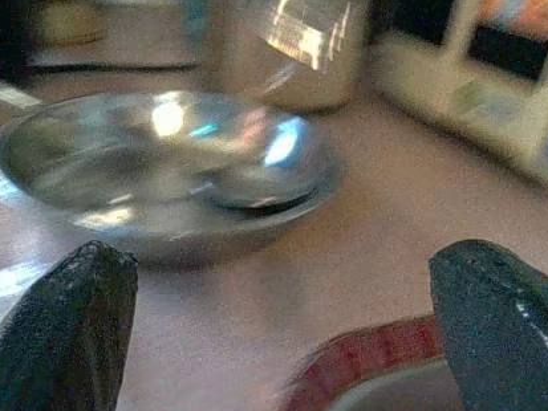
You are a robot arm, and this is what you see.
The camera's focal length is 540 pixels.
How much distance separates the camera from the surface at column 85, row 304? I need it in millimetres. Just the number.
73
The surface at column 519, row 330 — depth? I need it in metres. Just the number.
0.073
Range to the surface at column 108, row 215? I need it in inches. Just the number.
10.7
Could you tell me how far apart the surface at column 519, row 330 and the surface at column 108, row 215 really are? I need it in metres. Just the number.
0.232
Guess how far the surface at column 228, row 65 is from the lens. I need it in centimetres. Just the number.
40.3
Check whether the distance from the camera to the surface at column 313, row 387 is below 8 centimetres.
no
